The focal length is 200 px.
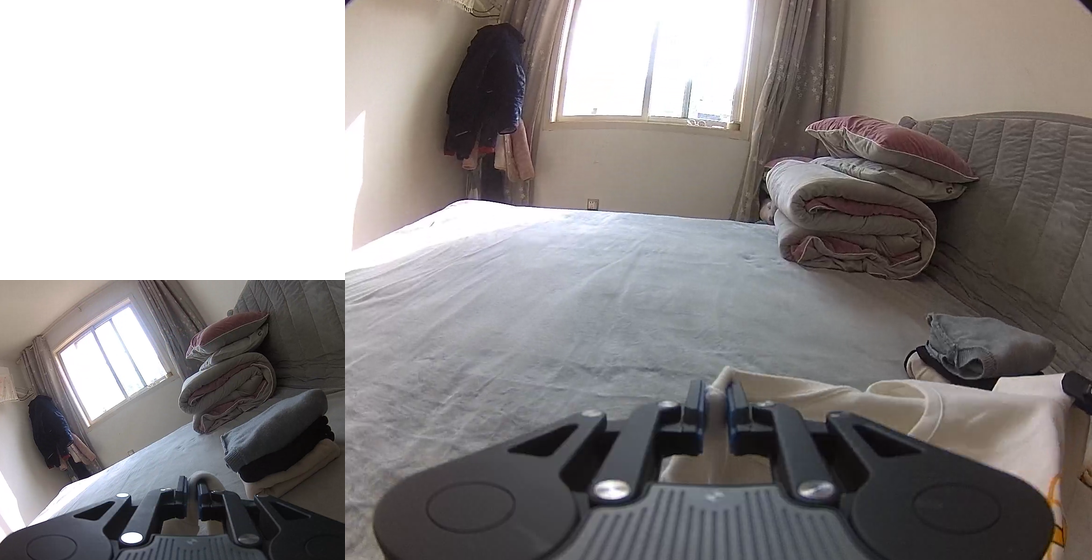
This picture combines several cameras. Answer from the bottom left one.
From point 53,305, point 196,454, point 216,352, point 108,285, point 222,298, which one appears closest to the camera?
point 196,454

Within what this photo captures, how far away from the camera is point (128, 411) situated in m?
2.62

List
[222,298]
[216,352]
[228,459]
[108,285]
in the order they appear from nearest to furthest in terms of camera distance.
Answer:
1. [228,459]
2. [216,352]
3. [222,298]
4. [108,285]

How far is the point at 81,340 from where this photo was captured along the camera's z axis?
2648 mm

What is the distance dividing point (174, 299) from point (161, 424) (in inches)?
66.47

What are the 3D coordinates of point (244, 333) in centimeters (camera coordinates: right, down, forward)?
(35.6, -44.9, 91.5)

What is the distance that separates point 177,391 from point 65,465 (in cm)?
179.6

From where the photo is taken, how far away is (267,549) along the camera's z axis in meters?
0.05

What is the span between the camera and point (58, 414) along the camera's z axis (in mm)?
2360

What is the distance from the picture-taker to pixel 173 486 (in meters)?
0.59

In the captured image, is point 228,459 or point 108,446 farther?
point 108,446

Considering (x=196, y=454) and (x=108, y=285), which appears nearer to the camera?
(x=196, y=454)

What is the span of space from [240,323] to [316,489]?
0.88 meters

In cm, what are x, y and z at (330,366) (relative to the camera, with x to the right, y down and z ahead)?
(55.0, -20.2, 52.3)

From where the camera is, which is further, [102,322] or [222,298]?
[102,322]

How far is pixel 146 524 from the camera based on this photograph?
0.06m

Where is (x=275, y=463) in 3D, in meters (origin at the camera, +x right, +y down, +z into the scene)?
(0.161, 0.068, 0.280)

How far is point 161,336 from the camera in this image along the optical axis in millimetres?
2429

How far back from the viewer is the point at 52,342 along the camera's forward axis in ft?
8.29

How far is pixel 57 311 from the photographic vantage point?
2.26 meters

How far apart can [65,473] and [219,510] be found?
3025 mm

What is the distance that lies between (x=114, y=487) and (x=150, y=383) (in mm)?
1974

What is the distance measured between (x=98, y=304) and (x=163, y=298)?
968 mm
